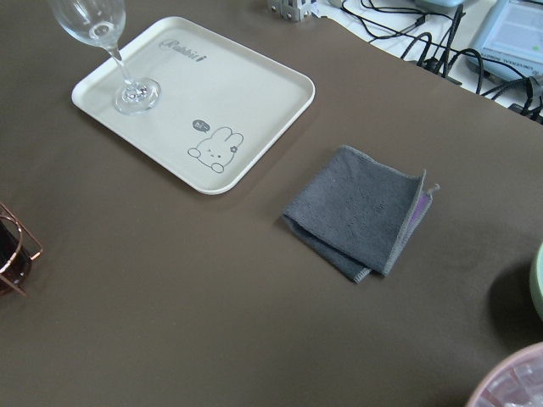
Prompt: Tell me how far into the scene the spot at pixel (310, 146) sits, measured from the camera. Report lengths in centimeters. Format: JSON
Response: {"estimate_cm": 49.4}

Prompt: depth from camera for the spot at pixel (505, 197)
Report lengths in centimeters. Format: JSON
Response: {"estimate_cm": 43.3}

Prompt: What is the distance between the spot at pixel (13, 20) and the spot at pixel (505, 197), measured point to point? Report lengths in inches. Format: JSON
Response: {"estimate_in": 32.9}

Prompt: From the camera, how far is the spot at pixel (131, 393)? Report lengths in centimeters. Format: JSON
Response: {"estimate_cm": 36.9}

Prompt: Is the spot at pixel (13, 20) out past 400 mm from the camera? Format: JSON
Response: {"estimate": true}

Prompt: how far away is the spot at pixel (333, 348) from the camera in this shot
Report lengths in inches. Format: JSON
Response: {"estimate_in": 14.7}

